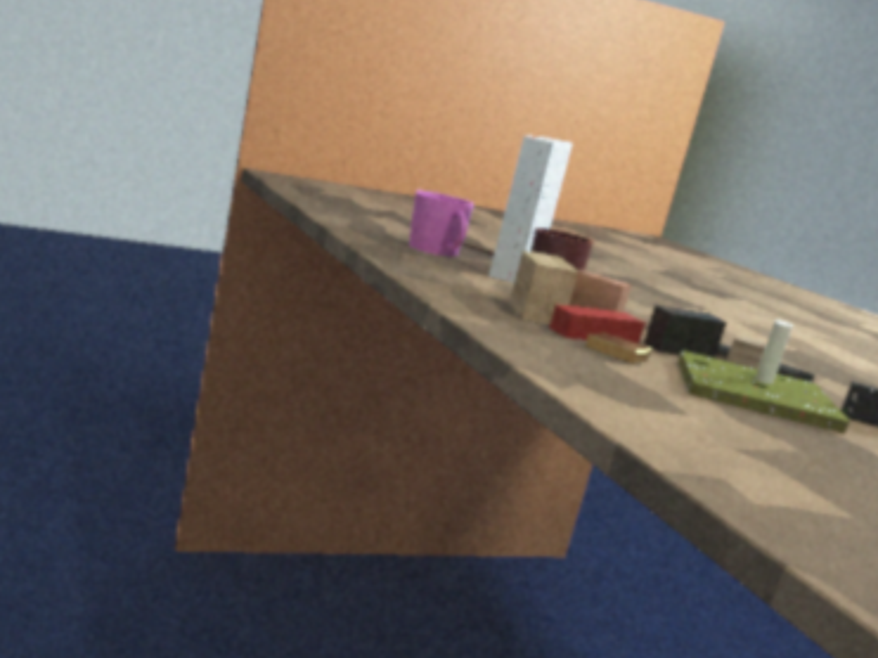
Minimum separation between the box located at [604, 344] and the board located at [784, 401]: 0.035 meters
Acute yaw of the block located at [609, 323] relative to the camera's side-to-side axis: 25°
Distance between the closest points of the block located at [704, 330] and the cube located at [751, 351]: 0.014 meters
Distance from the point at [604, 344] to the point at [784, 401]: 0.185 meters
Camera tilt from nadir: 77°
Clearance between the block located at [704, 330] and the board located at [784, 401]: 0.029 meters
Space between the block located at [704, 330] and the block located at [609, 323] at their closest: 0.015 meters
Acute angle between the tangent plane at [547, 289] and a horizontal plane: 90°
